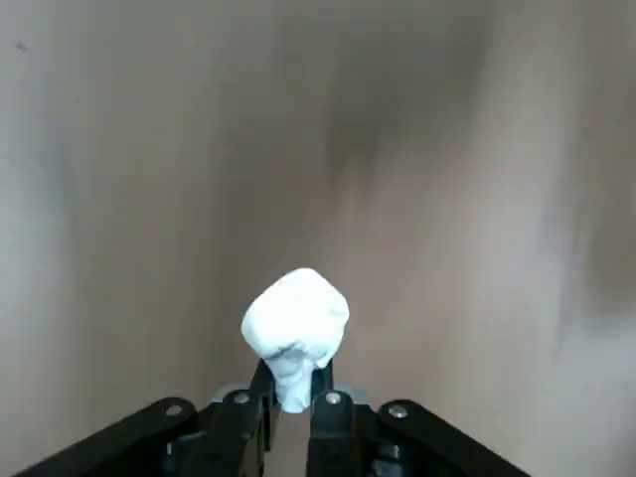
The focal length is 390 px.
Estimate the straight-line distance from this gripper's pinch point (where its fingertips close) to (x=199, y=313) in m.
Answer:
0.143

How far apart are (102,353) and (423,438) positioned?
9.80 inches

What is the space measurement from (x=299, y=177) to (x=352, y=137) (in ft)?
0.151

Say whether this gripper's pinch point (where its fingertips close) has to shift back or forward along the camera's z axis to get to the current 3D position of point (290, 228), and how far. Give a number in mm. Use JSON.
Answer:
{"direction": "forward", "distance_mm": 119}

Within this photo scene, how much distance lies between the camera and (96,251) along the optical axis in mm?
246

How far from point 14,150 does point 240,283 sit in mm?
156

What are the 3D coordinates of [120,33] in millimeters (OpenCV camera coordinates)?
(-113, -120, 217)

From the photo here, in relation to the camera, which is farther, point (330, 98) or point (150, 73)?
point (330, 98)

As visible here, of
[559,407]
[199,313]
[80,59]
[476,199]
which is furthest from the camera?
[559,407]

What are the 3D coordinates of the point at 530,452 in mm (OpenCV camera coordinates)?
(225, 223, 409)

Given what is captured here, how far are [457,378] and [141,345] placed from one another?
271mm

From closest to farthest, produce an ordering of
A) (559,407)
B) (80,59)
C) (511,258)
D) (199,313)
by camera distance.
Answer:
(80,59), (199,313), (511,258), (559,407)

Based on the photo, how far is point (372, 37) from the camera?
253mm

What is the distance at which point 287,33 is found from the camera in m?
0.239

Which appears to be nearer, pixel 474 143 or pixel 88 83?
pixel 88 83

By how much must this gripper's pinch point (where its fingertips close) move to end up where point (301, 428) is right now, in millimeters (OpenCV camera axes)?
(-7, 107, 171)

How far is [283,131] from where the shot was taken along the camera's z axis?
10.07 inches

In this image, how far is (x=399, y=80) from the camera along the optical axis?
26.6cm

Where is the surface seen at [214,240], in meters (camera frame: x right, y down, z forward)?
(-0.072, -0.002, 0.264)

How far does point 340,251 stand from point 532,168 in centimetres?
17.3

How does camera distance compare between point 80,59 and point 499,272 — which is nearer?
point 80,59

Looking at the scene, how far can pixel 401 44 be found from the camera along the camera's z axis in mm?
259

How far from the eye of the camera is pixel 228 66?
9.30 inches

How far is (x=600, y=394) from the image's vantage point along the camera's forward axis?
407 mm

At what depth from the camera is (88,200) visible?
0.237 meters

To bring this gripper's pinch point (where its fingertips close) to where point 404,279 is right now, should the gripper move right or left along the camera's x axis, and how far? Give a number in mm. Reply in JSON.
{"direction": "right", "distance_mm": 77}

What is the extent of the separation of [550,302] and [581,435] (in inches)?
7.27
